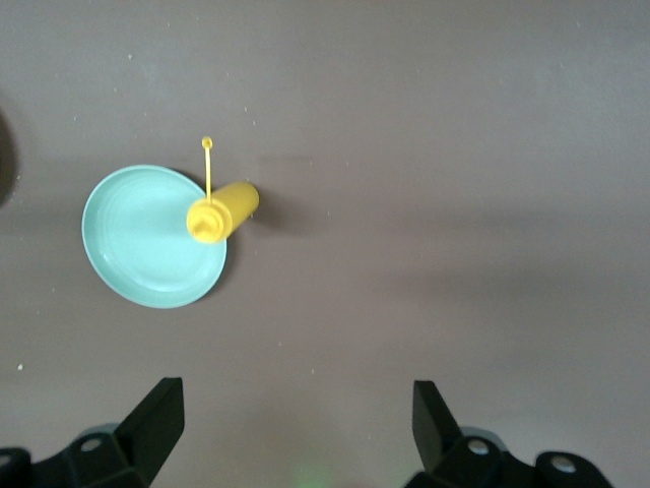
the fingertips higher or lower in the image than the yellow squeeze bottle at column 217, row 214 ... Lower.
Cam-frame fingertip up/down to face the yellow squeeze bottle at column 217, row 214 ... Up.
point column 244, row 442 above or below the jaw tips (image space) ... Below.
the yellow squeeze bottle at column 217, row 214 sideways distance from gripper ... 9 cm to the left.
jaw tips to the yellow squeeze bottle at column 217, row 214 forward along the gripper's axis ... 23 cm.
